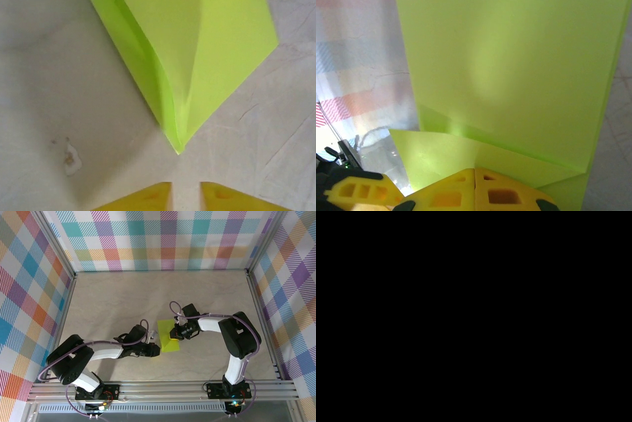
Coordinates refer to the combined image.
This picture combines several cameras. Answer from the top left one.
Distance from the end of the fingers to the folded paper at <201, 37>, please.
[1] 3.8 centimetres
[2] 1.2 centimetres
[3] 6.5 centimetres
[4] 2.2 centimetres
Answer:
3
